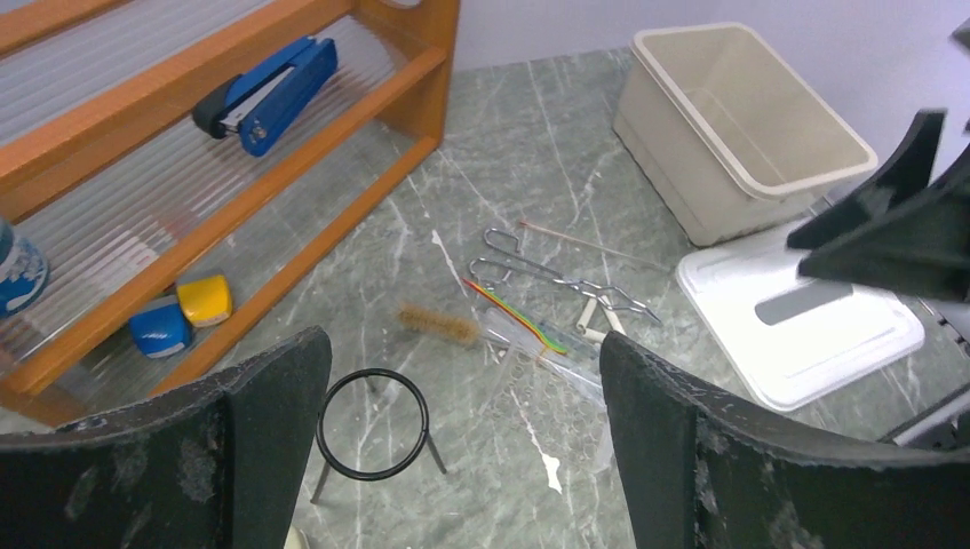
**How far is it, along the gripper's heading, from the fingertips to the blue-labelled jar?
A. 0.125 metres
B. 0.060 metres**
A.

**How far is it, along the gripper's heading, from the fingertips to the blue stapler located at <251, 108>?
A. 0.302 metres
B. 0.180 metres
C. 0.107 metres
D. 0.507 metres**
A.

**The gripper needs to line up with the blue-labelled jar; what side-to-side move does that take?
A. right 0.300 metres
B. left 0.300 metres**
B.

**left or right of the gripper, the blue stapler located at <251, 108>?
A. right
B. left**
B.

